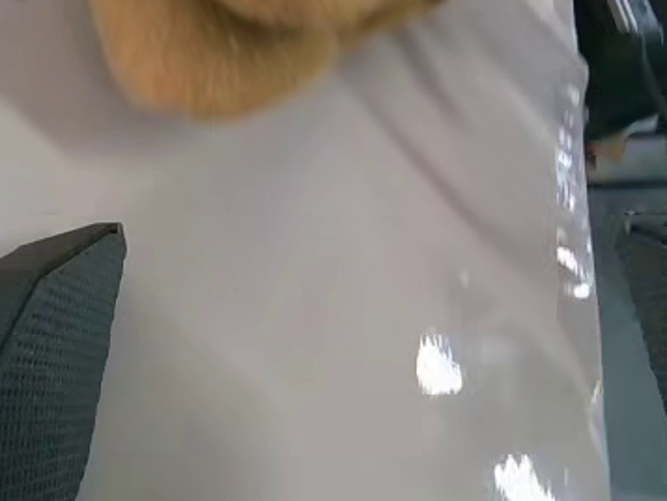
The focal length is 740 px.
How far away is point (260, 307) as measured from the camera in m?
0.131

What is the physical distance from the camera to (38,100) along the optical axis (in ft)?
0.364

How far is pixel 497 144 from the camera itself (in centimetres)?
23.3

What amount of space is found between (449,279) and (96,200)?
0.098 m

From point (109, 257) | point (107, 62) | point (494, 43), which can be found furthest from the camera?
point (494, 43)

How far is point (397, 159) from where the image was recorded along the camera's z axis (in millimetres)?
190

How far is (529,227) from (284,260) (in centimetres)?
11.1

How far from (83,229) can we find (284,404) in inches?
1.87

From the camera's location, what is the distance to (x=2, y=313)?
70 mm

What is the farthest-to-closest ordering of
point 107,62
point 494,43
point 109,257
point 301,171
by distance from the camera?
point 494,43, point 301,171, point 107,62, point 109,257

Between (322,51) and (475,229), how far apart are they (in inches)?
3.22

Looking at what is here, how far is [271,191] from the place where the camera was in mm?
145

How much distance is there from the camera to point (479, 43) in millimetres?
253

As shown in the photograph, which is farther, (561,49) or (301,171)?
(561,49)

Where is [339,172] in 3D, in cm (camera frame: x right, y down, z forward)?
(0.1, -1.8, 16.8)

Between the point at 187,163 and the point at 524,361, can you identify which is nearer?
the point at 187,163

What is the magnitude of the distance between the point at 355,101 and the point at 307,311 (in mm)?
68

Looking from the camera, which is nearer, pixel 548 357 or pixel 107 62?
pixel 107 62

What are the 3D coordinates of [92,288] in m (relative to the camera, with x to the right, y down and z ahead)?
(-0.030, 0.005, 0.090)

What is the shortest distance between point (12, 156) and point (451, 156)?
5.19 inches

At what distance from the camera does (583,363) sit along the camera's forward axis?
219 mm

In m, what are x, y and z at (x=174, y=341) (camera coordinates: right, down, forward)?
(-0.024, 0.014, 0.114)

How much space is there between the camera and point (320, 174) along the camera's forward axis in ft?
0.532
